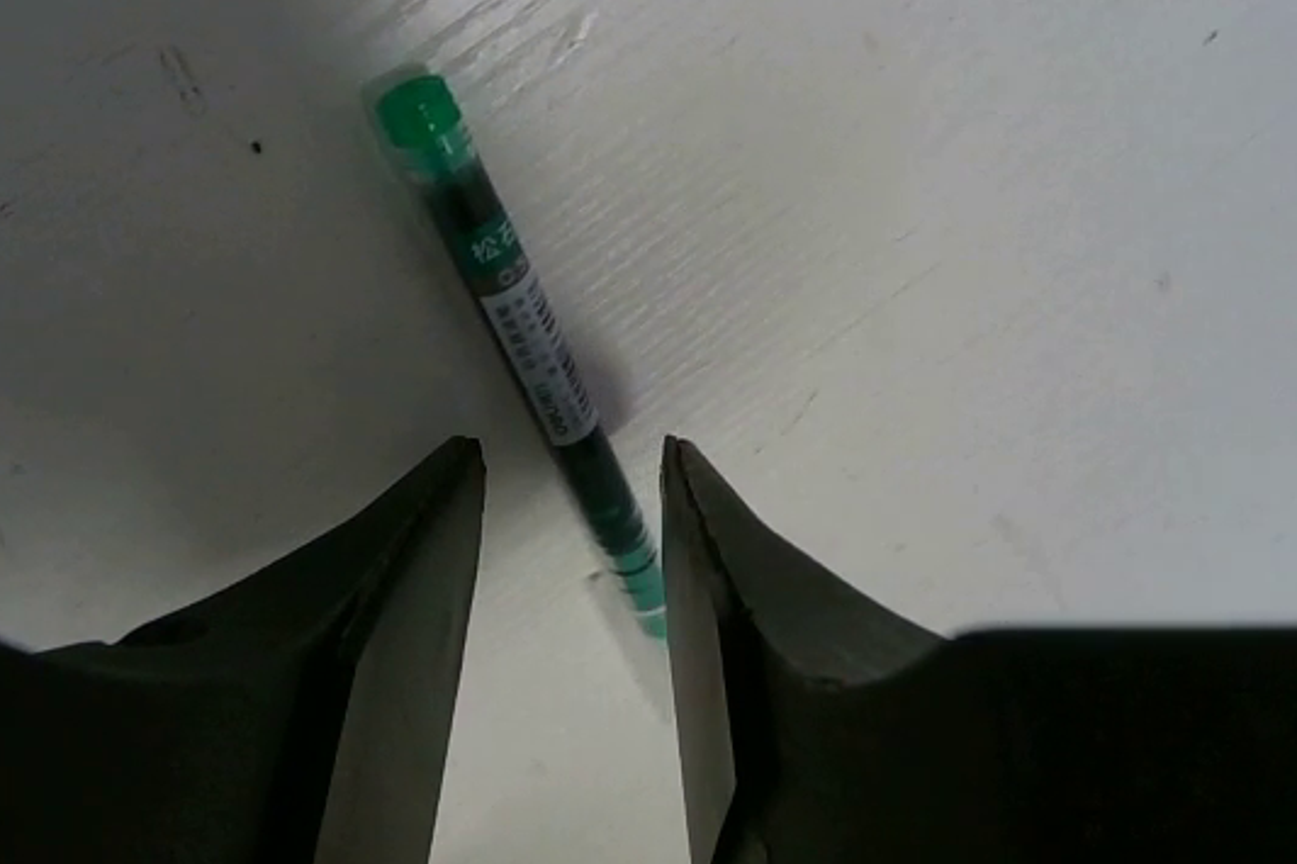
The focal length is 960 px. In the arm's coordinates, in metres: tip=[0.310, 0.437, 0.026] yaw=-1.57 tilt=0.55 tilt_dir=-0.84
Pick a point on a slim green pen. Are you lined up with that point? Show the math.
Slim green pen: pixel (422, 120)
Where the gripper would land: (568, 458)
Offset right in the picture ≈ -0.018 m
Offset up in the picture ≈ 0.055 m
Picture right, in the arm's axes = (cos(yaw), sin(yaw)) = (cos(-1.57), sin(-1.57)) = (0.001, -1.000)
Picture up, in the arm's axes = (-sin(yaw), cos(yaw)) = (1.000, 0.001)
Move = offset right * picture right + offset up * picture up = -0.018 * (0.001, -1.000) + 0.055 * (1.000, 0.001) = (0.055, 0.018) m
Goal = tip + move = (0.310, 0.437) + (0.055, 0.018) = (0.365, 0.455) m
Length of the move = sqrt(0.055^2 + 0.018^2) = 0.058 m
Lined up (within 0.02 m)? 0.058 >= 0.02, so no
